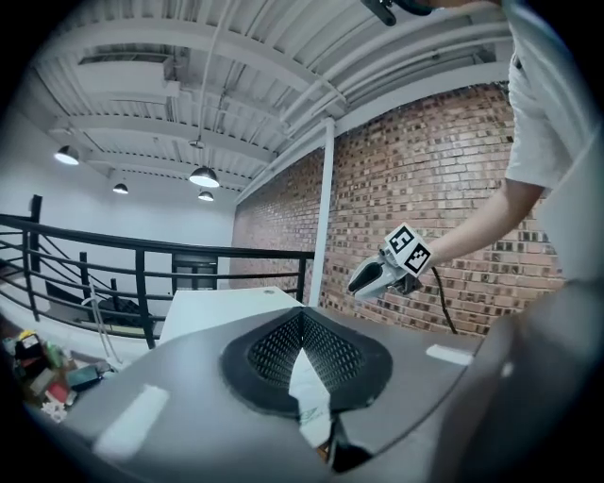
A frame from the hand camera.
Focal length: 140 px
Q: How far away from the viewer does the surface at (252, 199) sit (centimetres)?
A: 400 cm
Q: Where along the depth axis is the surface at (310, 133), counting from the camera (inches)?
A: 64 in
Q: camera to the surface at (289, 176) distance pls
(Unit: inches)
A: 92 in
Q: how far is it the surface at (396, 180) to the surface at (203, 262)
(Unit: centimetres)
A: 722 cm
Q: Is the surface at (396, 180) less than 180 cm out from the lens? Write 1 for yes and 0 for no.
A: 1
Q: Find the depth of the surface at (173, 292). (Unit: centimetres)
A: 467 cm
